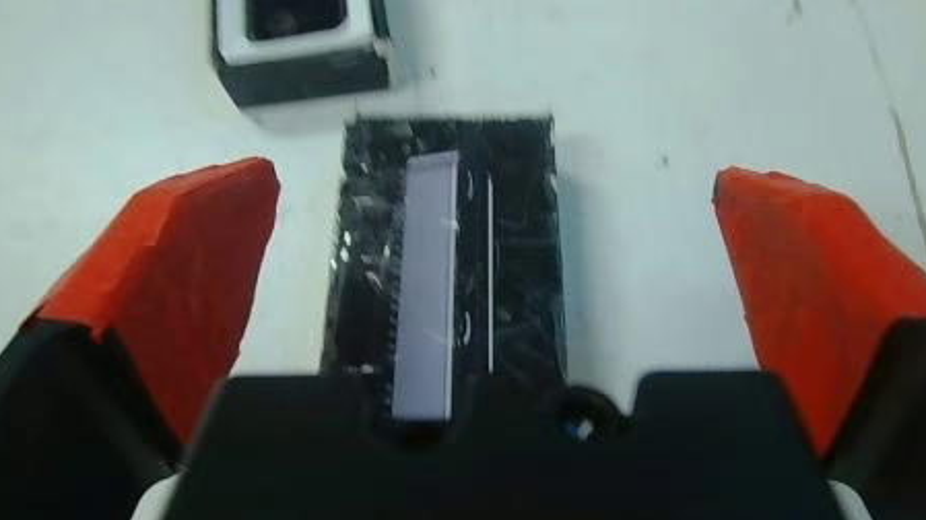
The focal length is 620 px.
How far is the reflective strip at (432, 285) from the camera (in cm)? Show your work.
Real size ≈ 1.2 cm
Edge pixels: (400, 284), (454, 287)
Size in the image = √((454 - 400)² + (287 - 284)²) = 54 px
Distance from the camera = focal length · real size / size in the image = 620 · 1.2 / 54 = 13.8 cm
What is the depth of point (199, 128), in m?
0.190
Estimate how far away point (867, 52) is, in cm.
19.8
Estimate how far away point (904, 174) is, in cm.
18.1
